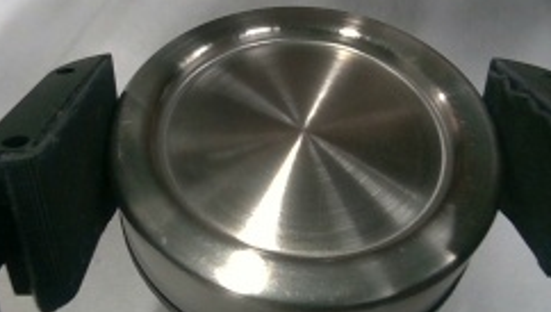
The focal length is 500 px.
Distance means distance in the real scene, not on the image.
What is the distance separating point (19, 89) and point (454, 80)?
13.7 centimetres

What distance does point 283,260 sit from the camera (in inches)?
3.07

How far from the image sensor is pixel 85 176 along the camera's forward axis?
3.34 inches

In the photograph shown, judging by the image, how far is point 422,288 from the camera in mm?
77

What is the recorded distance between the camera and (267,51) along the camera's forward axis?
0.102m

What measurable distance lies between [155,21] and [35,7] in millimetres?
45

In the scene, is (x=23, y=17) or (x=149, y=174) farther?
(x=23, y=17)

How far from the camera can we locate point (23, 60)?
0.168 meters

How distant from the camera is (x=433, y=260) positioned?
0.079 meters

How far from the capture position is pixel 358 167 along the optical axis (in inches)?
3.49

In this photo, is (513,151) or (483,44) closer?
(513,151)

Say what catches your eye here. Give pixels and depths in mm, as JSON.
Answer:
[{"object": "lid", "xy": [303, 169], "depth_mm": 88}]

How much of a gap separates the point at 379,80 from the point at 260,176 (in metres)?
0.032

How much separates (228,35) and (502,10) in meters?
0.153

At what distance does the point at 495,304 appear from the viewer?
0.143 meters

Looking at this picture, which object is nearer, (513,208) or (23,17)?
(513,208)

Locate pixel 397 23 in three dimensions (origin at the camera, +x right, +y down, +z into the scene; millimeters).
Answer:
(49, -53, 196)

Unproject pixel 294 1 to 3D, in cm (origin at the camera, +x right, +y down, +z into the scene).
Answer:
(0.8, -6.2, 19.6)
